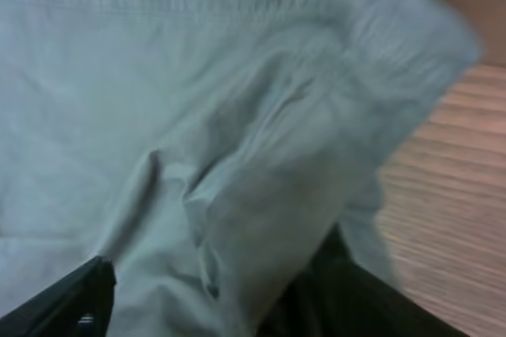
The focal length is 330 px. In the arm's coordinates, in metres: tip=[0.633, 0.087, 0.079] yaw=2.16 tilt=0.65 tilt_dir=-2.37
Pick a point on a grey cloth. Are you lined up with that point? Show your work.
Grey cloth: at (157, 121)
Going straight down, the gripper lands at: (241, 251)
Offset right in the picture ≈ -0.053 m
Offset up in the picture ≈ 0.077 m
Picture right, in the arm's axes = (cos(yaw), sin(yaw)) = (cos(2.16), sin(2.16)) = (-0.556, 0.831)
Picture up, in the arm's axes = (-sin(yaw), cos(yaw)) = (-0.831, -0.556)
Move = offset right * picture right + offset up * picture up = -0.053 * (-0.556, 0.831) + 0.077 * (-0.831, -0.556) = (-0.035, -0.087) m
Target = tip + move = (0.633, 0.087) + (-0.035, -0.087) = (0.598, 0.000) m
Length of the move = sqrt((-0.035)^2 + (-0.087)^2) = 0.094 m
Lined up (within 0.02 m)? 0.094 >= 0.02, so no
